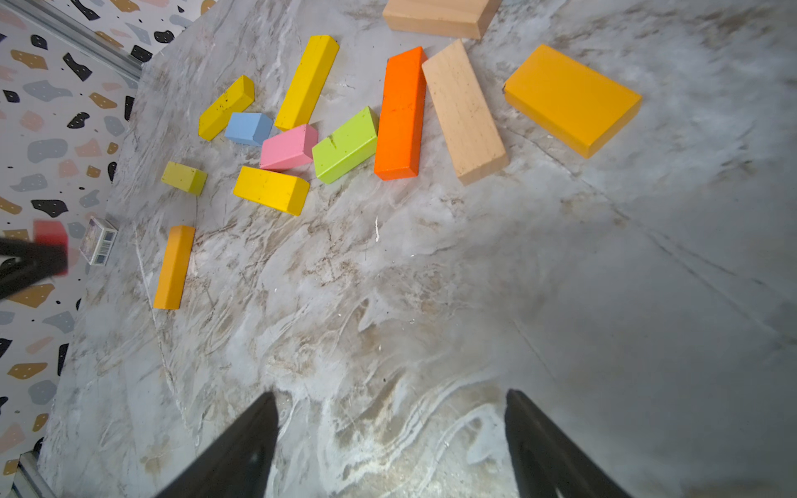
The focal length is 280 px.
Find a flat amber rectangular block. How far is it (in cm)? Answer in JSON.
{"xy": [570, 99], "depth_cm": 14.3}
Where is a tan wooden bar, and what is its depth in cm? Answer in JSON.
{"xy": [466, 112], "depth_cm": 17.0}
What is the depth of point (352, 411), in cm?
18.3
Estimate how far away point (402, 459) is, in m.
0.161
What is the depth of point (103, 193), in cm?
58.1
